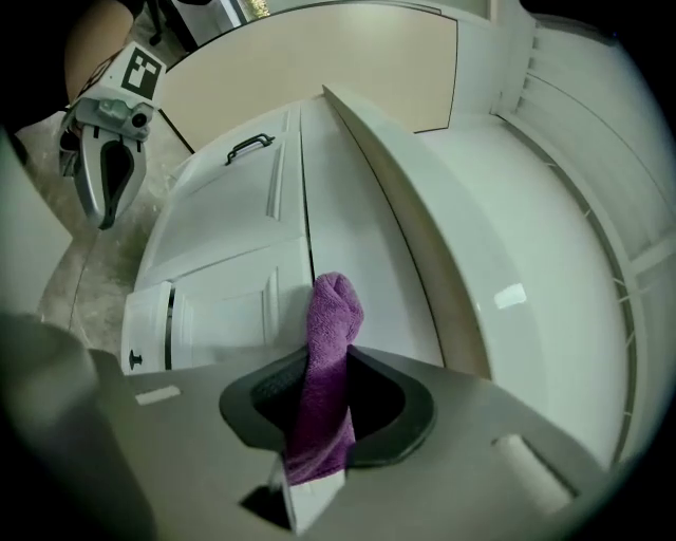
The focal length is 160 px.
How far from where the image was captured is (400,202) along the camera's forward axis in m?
0.137

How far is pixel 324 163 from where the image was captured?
21.1 centimetres

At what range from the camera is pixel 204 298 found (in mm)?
166

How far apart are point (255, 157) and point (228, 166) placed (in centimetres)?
8.5

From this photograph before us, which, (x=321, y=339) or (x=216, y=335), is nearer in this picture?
(x=321, y=339)

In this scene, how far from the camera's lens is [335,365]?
0.277 feet

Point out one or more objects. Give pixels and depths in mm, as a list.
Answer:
- cloth [335,310]: 105 mm

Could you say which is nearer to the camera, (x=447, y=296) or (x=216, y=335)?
(x=447, y=296)

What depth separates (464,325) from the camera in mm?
83

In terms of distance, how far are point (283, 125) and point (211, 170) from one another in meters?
0.224

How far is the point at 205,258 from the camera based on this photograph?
191mm

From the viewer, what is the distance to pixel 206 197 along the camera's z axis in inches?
10.40

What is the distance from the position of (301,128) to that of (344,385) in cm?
44.5

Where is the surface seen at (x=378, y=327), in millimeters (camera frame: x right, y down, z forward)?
(33, 48, 122)

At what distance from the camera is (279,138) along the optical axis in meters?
0.289

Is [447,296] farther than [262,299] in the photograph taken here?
No

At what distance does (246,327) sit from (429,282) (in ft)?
0.571

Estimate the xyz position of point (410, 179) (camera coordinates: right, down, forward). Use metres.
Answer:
(0.059, -0.072, 0.113)
